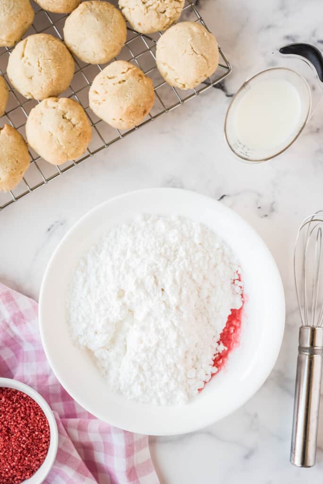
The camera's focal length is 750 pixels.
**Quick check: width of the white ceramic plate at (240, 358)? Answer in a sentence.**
The width of the white ceramic plate at (240, 358) is 18.2 cm.

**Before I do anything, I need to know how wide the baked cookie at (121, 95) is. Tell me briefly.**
The baked cookie at (121, 95) has a width of 4.8 cm.

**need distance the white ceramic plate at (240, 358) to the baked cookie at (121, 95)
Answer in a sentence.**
The straight-line distance between the white ceramic plate at (240, 358) and the baked cookie at (121, 95) is 21.6 cm.

